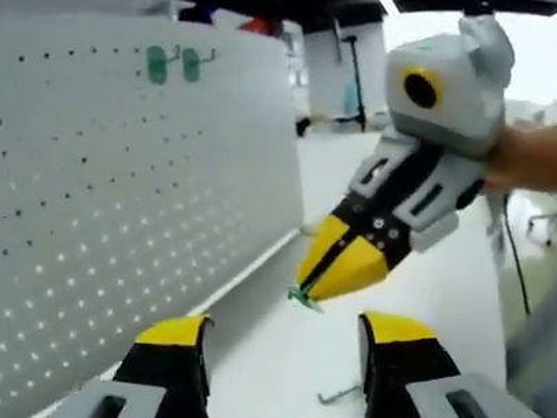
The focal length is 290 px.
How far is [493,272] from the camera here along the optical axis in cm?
34.3

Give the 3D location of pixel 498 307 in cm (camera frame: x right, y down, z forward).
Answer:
(27.5, 13.3, 27.6)

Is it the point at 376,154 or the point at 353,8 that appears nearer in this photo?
the point at 376,154

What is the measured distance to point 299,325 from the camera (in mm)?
334

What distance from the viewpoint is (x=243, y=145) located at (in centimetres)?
41.7

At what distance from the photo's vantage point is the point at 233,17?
3.529m

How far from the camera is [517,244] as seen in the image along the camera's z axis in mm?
1609

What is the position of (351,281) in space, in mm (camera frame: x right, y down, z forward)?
(40, 41, 155)

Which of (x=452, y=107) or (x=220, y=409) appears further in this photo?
(x=220, y=409)

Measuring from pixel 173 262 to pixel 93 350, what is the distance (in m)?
0.146

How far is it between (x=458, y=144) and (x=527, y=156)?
0.087m

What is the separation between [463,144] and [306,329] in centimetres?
26.6

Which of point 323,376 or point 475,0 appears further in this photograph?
point 475,0

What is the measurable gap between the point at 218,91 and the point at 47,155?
9.30 inches

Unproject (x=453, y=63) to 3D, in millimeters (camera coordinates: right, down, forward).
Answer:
(91, -73, 117)

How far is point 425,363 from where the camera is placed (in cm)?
7.0

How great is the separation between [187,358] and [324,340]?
0.262 meters

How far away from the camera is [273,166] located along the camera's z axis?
491mm

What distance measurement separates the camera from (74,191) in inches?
8.63

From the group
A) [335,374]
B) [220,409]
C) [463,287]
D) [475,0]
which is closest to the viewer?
[220,409]

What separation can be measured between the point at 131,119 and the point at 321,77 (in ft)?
16.144

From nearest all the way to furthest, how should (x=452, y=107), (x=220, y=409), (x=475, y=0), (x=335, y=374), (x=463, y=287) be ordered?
1. (x=452, y=107)
2. (x=220, y=409)
3. (x=335, y=374)
4. (x=463, y=287)
5. (x=475, y=0)

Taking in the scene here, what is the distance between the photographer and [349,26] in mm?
4332
